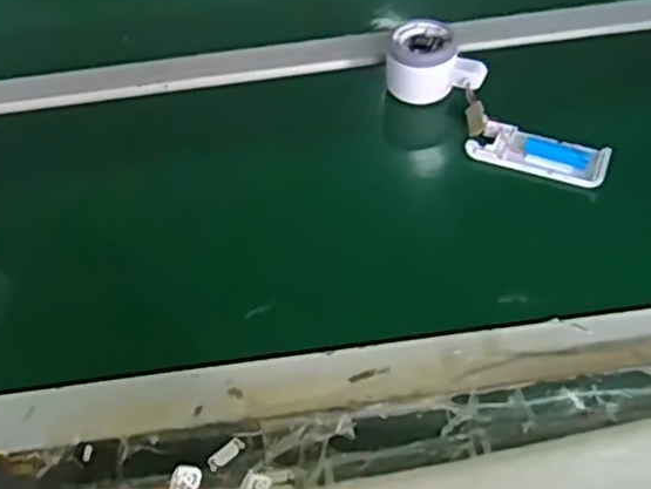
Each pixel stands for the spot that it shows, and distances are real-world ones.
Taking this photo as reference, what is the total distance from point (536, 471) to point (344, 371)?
12.6 cm

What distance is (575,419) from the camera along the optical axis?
47.5 centimetres

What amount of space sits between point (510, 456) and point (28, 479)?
0.283 metres

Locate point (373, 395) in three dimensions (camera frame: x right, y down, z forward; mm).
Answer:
(28, 94, 490)

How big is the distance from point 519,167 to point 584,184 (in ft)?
0.163

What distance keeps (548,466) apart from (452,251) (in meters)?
0.416

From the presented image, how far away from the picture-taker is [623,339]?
513 millimetres

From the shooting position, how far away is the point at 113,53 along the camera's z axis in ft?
2.439

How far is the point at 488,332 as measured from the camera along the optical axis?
517 millimetres

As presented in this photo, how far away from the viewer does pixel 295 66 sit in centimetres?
71.9

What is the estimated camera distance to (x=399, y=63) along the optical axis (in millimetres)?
650

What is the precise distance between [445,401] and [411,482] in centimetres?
5.8

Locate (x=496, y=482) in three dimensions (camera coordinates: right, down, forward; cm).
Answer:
(9.5, 13.3, 45.1)

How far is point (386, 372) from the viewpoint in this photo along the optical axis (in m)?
0.499

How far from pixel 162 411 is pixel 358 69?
1.222 feet

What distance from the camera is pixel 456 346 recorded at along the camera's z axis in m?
0.509

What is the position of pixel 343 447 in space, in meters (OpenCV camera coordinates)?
(0.009, 0.120, 0.470)

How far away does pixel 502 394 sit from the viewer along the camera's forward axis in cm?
48.6
